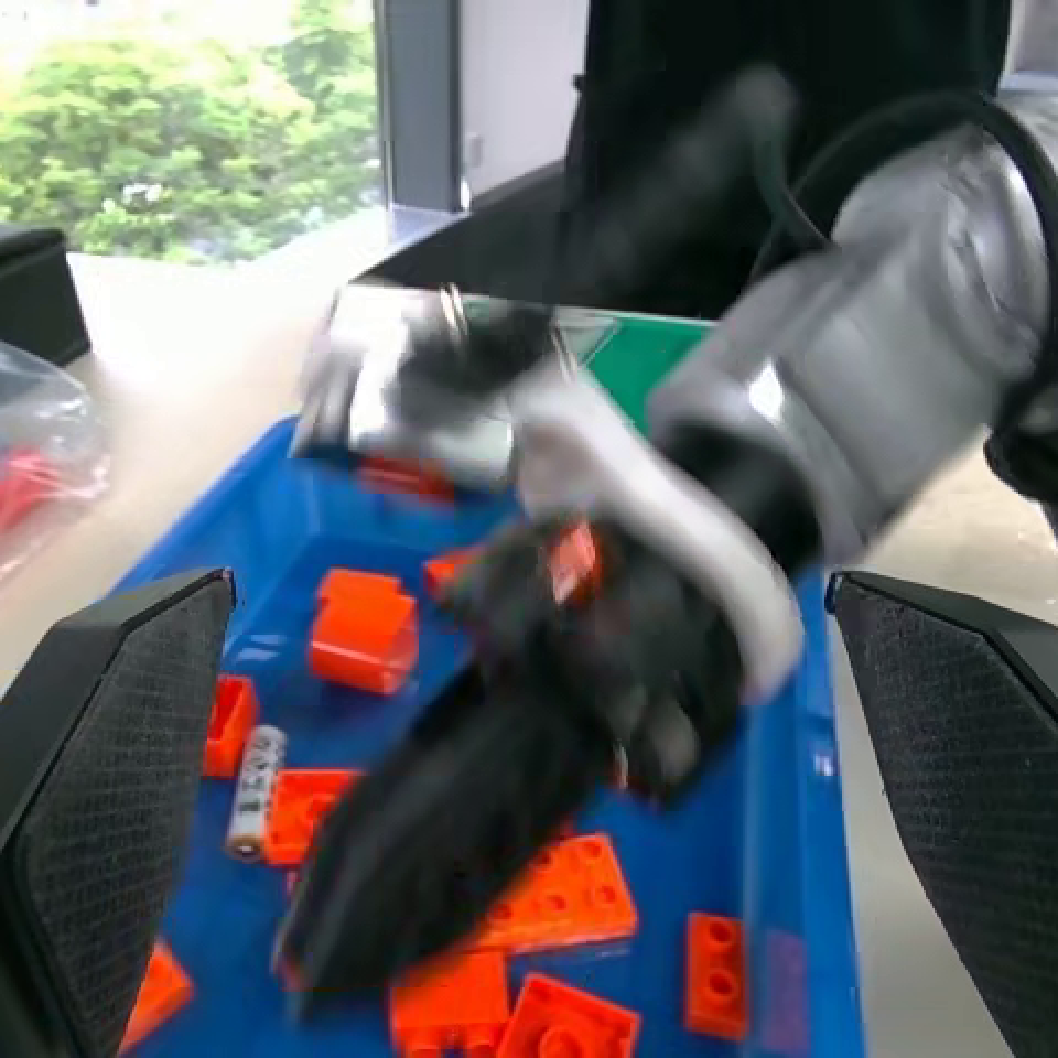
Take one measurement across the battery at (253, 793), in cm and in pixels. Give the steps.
Real size ≈ 4.3 cm
Edges: (240, 857), (269, 726)
Size in pixels = √((269 − 240)² + (857 − 726)²) = 134 px
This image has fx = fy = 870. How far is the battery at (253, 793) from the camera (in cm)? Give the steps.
Distance from the camera = focal length × real size ÷ size in pixels = 870 × 4.3 ÷ 134 = 27.9 cm
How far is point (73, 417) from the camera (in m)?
0.41
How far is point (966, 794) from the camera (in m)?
0.08
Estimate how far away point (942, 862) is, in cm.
8.0
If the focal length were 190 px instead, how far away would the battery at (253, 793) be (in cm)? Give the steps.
Distance from the camera = focal length × real size ÷ size in pixels = 190 × 4.3 ÷ 134 = 6.1 cm
